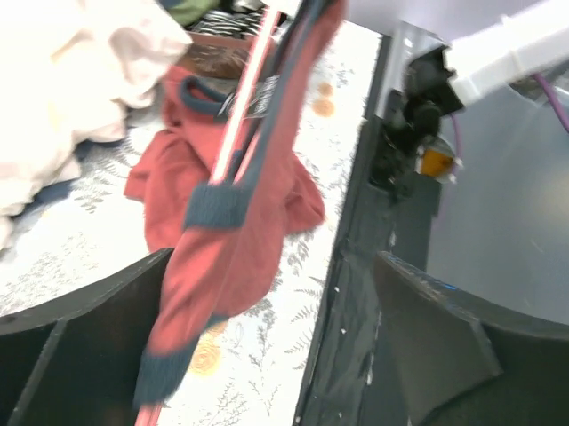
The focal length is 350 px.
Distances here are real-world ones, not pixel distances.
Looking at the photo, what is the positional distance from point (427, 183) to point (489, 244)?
12.8 cm

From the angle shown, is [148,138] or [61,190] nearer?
[61,190]

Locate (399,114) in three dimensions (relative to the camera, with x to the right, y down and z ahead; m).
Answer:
(0.179, -0.150, 0.510)

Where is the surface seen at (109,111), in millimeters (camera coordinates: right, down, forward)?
(-195, -122, 403)

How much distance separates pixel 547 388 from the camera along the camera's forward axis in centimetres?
5.7

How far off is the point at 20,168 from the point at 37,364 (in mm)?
377

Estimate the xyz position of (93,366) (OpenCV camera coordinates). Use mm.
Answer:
(-45, 37, 84)

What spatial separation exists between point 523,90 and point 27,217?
860 millimetres

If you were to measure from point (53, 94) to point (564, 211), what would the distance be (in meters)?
0.753

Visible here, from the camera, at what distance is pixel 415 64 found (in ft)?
1.483

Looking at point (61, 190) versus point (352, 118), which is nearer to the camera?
point (61, 190)

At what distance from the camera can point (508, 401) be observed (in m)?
0.066

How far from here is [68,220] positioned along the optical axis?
0.412 meters

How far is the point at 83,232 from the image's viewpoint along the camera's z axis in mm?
409

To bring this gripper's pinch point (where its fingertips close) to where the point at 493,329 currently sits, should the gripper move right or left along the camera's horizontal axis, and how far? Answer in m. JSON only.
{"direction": "right", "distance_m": 0.044}

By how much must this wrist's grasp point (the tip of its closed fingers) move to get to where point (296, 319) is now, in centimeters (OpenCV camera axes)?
(2.4, 10.6, 26.9)

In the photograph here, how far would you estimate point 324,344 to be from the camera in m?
0.415

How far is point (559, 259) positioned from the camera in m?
0.532

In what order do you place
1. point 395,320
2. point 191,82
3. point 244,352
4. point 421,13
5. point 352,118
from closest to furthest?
point 395,320, point 244,352, point 191,82, point 352,118, point 421,13

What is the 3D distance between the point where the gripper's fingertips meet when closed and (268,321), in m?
0.282

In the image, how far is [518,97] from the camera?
0.670m

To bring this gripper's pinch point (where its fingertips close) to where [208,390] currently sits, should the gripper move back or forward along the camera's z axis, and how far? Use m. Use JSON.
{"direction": "forward", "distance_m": 0.220}

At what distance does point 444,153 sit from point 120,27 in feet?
1.612

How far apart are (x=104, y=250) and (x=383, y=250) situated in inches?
14.02

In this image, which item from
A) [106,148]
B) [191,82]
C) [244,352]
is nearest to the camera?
[244,352]

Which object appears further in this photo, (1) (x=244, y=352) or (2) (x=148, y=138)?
(2) (x=148, y=138)

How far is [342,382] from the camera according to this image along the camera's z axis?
40.1 cm
